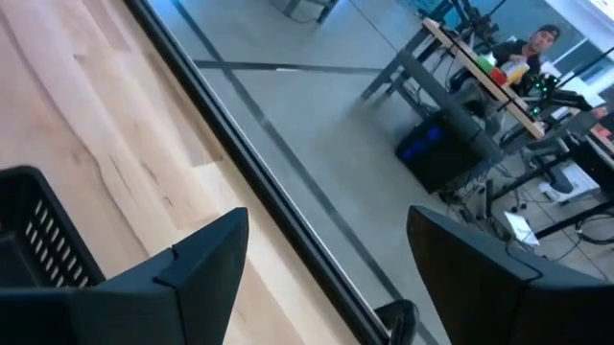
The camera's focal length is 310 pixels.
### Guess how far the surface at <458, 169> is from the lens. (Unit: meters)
2.31

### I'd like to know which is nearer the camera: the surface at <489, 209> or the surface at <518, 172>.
surface at <489, 209>

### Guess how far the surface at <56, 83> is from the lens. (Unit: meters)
0.28

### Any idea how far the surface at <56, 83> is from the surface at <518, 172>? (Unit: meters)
3.90

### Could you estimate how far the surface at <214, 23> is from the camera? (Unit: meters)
2.21

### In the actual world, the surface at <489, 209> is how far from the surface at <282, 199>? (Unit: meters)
3.02

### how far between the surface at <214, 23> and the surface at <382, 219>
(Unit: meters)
1.78

